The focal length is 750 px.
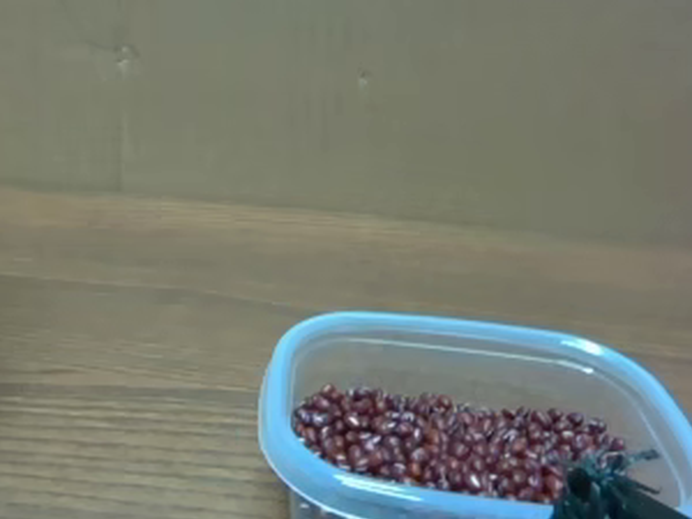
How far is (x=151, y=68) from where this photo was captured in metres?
0.58

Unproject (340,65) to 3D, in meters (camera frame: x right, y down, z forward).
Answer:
(-0.006, -0.150, 0.584)

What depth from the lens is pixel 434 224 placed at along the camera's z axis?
634 mm

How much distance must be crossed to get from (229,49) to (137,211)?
0.491 feet

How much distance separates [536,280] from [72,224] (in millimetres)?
346

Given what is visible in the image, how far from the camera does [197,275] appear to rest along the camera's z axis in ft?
1.69

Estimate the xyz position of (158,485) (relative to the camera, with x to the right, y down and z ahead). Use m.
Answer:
(-0.086, 0.104, 0.337)

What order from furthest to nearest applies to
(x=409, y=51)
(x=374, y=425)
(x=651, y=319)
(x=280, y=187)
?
(x=280, y=187) → (x=409, y=51) → (x=651, y=319) → (x=374, y=425)

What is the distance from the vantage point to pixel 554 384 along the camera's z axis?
358mm

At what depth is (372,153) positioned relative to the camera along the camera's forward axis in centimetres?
61.5

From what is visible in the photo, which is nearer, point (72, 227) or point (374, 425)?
point (374, 425)

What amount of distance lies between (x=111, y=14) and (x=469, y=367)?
0.39 m

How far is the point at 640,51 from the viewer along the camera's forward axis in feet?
1.92

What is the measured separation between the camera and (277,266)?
53.9cm

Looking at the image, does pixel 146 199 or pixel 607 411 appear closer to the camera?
pixel 607 411

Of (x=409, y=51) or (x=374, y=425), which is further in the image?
(x=409, y=51)

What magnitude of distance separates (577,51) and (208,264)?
311 millimetres

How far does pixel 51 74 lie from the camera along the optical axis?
1.901 feet

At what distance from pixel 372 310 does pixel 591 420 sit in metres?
0.18

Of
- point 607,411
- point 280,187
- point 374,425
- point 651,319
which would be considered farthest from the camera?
point 280,187

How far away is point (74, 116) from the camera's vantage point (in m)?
0.59

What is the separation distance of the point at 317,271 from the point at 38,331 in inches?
7.90

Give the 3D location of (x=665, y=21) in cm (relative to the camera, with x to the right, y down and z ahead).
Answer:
(22.1, -16.9, 57.8)
